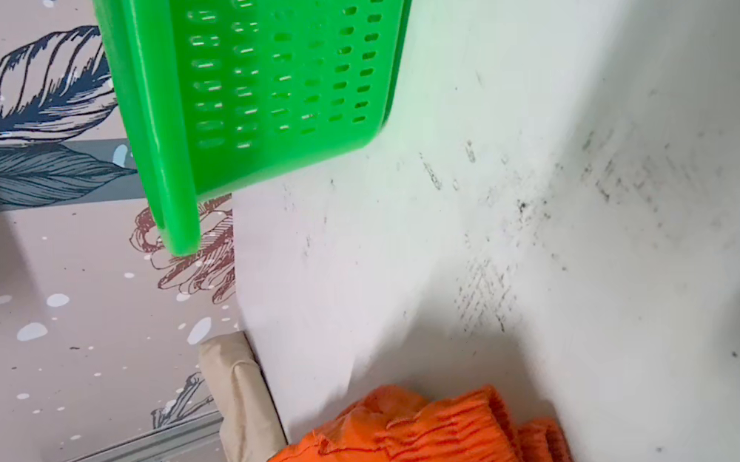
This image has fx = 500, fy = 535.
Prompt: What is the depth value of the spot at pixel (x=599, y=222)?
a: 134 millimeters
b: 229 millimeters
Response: a

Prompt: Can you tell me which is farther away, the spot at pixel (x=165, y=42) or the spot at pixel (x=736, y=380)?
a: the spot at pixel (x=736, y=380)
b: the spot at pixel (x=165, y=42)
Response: b

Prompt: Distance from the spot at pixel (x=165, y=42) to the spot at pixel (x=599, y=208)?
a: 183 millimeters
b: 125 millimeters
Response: b

